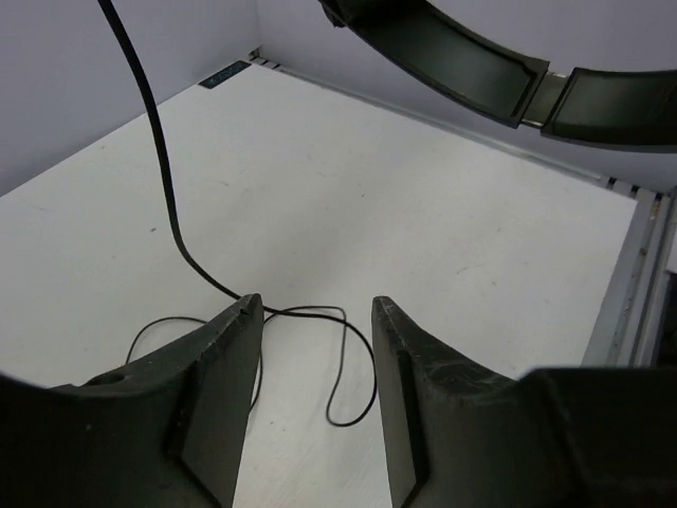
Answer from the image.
What's the depth of pixel (75, 126) in this frame?
roughly 59.6 cm
Tell me which of pixel (249, 377) and pixel (364, 146) sits nearer to the lens.
pixel (249, 377)
How far does the camera sit from pixel (462, 64)?
roughly 13.6 cm
If you stretched a string from pixel (249, 377) straight to pixel (211, 384), how long would it be?
roughly 4.0 cm
Next: pixel (211, 384) or pixel (213, 91), which is closer to the camera?
pixel (211, 384)
